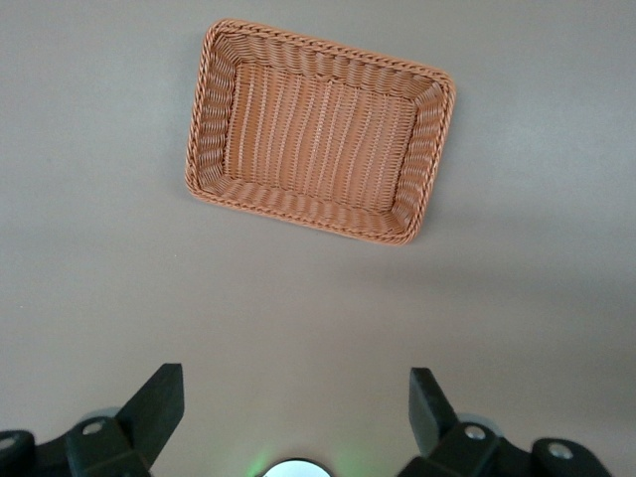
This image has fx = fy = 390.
> Set the gripper width for the brown basket: how wide is it? (Unit: mm)
Roughly 244 millimetres.
> Can u tell how long the brown basket is
(Unit: mm)
I'd put the brown basket at 346 millimetres.
> What's the camera depth reading for the brown basket? (Unit: mm)
Depth: 545 millimetres.
